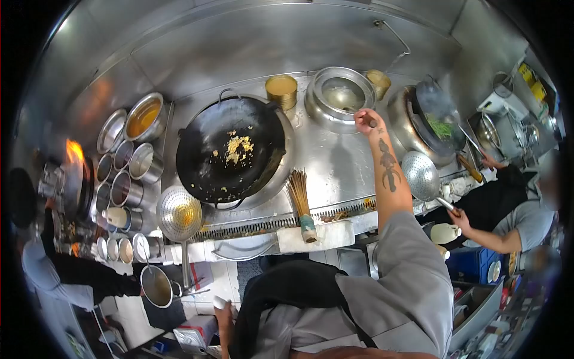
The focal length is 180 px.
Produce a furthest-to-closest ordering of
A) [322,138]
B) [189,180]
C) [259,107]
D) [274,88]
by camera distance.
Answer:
[322,138] → [274,88] → [259,107] → [189,180]

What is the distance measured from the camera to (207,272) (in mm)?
1264

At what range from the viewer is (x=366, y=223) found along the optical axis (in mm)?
684

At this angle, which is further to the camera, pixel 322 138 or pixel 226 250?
pixel 322 138

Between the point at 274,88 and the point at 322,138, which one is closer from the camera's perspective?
the point at 274,88

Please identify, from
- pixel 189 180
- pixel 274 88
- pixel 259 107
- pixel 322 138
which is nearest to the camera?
pixel 189 180

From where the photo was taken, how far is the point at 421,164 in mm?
761

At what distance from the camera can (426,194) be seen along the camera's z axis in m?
0.724

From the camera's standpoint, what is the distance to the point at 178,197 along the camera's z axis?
0.720 meters

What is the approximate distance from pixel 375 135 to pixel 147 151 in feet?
3.091

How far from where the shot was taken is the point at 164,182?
0.814 meters

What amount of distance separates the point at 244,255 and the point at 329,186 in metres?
0.462

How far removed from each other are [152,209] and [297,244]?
0.704m

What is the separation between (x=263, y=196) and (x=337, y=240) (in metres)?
0.348

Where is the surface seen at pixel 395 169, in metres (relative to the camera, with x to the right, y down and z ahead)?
(0.271, -0.035, 0.409)

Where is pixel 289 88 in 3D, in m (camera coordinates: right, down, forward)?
(0.002, -0.453, 0.801)

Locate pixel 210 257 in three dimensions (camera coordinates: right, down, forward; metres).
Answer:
(-0.315, 0.296, 0.642)

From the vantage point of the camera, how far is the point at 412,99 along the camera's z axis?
789mm

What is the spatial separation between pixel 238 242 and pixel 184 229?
27.7 cm

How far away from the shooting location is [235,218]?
75.7cm

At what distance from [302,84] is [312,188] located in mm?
594

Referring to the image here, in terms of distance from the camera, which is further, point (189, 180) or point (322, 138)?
point (322, 138)

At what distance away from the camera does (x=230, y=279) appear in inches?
50.77
